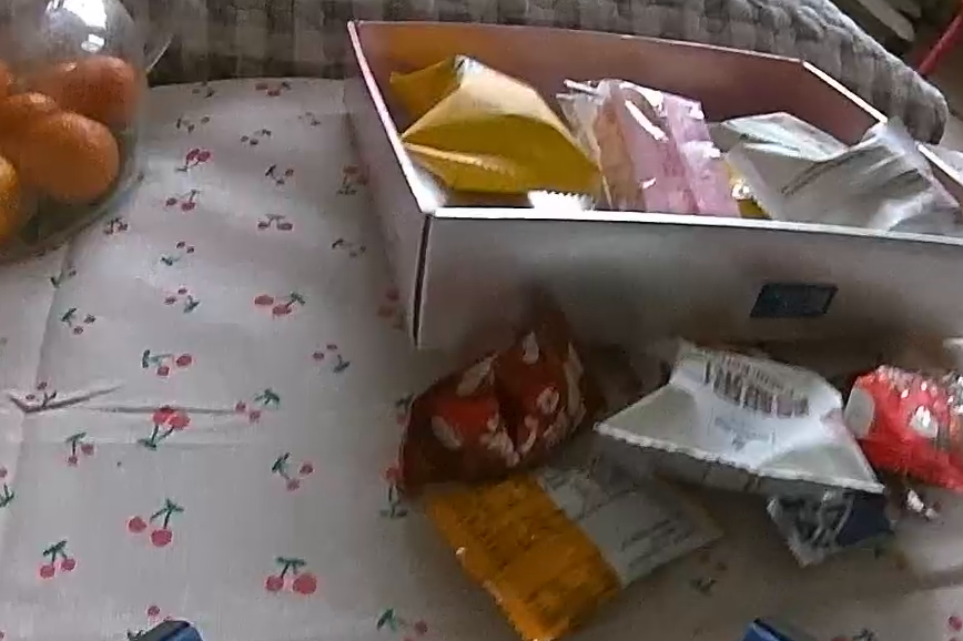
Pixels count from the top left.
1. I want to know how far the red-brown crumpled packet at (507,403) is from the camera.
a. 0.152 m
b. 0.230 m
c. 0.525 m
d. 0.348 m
b.
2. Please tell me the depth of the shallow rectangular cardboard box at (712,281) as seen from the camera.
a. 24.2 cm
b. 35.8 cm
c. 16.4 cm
a.
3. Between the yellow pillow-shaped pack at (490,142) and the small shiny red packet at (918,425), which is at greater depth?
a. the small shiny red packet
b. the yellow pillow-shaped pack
b.
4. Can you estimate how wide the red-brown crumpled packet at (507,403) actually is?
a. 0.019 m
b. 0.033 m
b.
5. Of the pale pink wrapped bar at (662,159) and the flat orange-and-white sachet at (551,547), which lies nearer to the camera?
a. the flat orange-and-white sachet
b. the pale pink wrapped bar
a.
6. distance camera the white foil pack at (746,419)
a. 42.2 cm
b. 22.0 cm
b.
